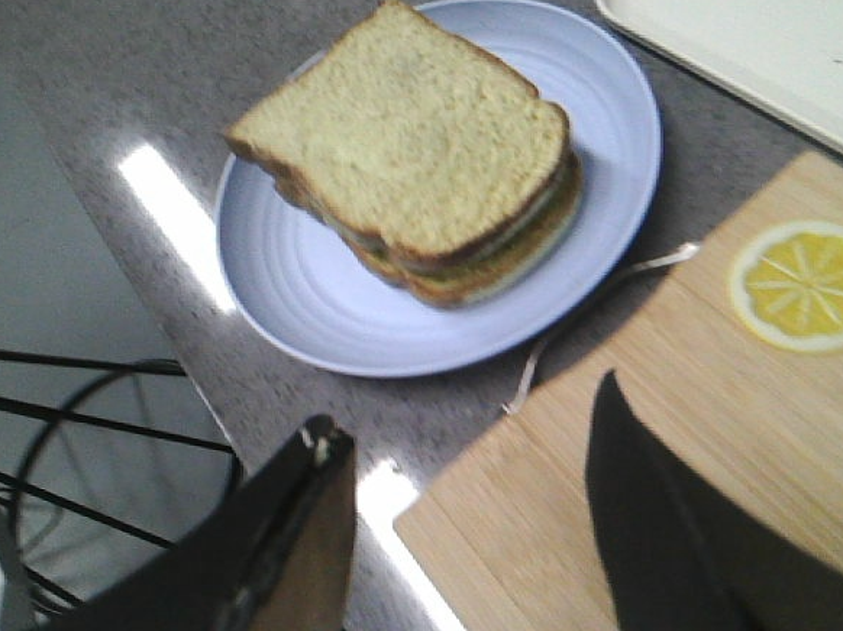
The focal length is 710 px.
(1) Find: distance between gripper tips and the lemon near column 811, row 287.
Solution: It measures 0.214 m.
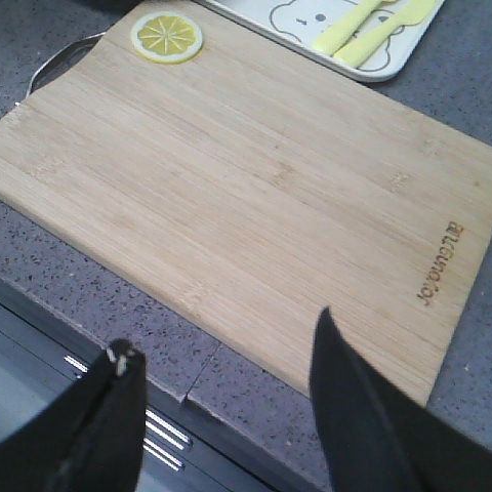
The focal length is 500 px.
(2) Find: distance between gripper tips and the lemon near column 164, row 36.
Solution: It measures 0.351 m.
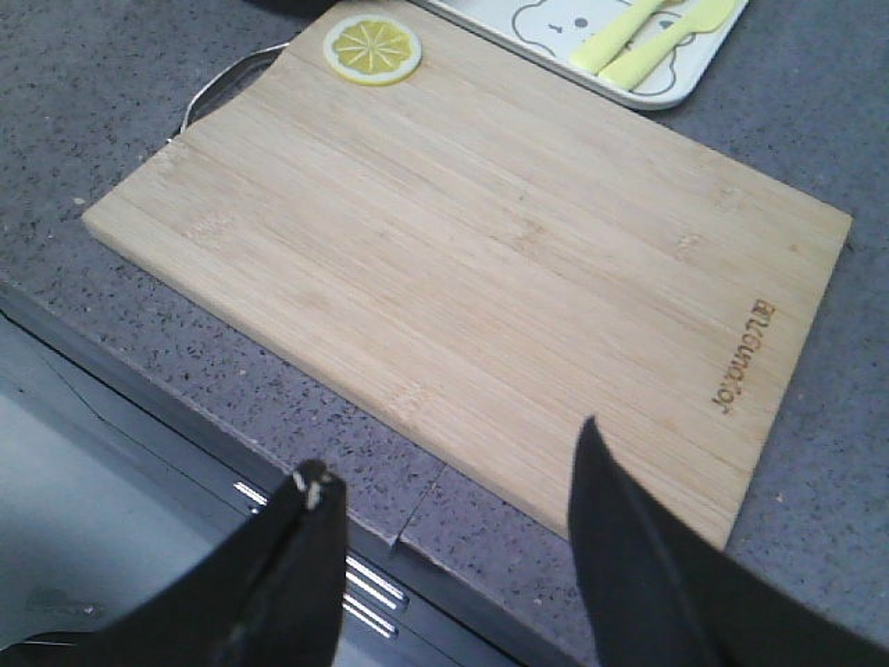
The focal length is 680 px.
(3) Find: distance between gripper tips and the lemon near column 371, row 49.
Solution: It measures 0.350 m.
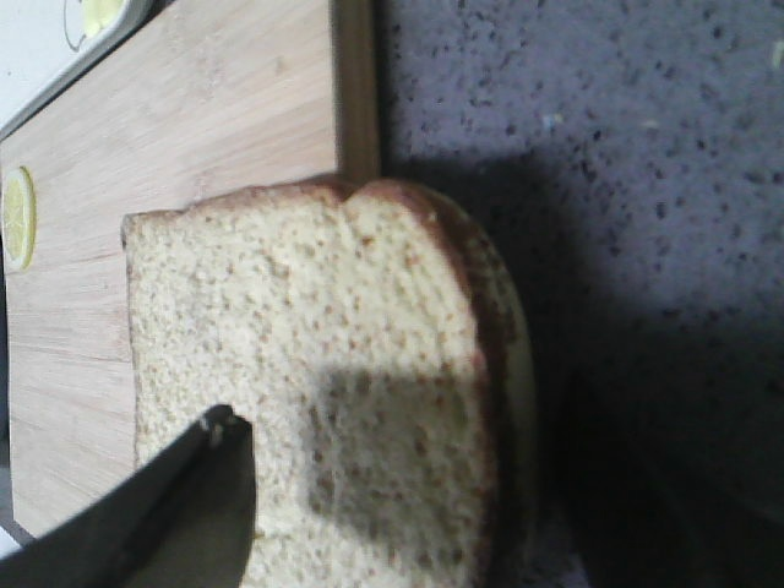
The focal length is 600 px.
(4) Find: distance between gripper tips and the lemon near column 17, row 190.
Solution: It measures 0.323 m.
